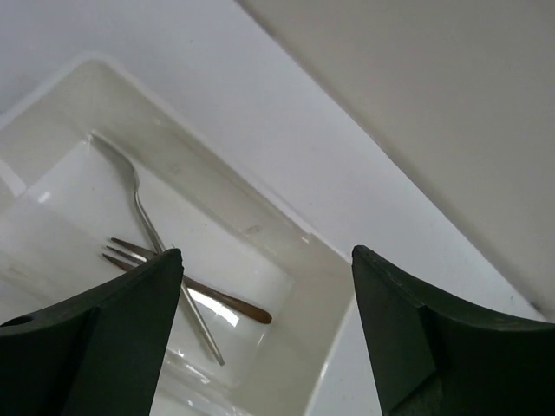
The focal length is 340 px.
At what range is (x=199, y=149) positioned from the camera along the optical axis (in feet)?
0.83

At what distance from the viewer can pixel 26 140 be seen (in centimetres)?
21.4

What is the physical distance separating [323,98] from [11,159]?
34.1 centimetres

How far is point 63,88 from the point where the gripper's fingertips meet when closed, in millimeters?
173

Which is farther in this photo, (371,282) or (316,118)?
(316,118)

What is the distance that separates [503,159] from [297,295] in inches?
11.65

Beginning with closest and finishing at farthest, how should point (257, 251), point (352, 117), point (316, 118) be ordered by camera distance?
point (257, 251), point (316, 118), point (352, 117)

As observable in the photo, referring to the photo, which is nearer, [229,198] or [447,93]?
[229,198]

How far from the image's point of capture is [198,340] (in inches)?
11.79

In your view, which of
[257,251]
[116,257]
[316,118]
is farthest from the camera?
[316,118]

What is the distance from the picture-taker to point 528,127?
0.36 m

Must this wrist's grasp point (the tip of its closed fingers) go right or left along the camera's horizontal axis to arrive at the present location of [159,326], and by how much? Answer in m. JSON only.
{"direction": "left", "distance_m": 0.037}

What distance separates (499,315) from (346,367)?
33.5cm

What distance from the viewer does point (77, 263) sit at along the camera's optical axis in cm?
26.6

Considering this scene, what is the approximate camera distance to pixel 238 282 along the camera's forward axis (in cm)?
32.9

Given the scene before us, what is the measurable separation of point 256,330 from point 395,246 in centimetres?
22.4

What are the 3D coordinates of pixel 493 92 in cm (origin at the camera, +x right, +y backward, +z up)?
(22.1, -34.9, 12.2)

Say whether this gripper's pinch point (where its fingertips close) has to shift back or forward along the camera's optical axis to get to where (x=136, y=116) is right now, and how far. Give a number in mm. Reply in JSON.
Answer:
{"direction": "forward", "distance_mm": 104}

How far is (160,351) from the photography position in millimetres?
120

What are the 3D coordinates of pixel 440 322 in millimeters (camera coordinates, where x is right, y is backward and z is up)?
(33, -69, -23)

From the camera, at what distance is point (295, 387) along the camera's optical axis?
0.860 ft

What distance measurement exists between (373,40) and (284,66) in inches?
4.30

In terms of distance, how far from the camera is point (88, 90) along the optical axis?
0.775ft

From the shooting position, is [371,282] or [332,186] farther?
[332,186]

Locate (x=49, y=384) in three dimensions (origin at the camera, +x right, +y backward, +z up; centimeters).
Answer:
(-4.3, -6.4, -3.3)

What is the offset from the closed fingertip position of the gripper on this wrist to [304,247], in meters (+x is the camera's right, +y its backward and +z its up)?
(0.027, -0.148, -0.013)

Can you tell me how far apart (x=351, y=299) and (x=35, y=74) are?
323mm
